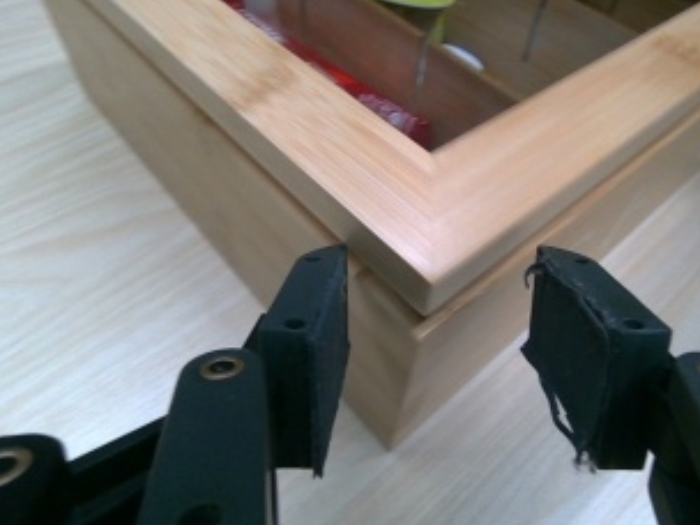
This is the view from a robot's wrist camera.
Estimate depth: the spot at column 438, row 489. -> 5.9 in.
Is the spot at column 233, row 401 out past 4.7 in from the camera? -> No.
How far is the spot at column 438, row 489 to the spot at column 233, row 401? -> 4.3 in.
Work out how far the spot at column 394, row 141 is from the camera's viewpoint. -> 3.7 in.
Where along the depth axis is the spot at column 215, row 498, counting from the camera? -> 2.0 in.
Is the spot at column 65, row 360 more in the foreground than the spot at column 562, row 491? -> No.
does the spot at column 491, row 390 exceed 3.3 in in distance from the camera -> Yes.
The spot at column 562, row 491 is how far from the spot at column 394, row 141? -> 4.8 in.
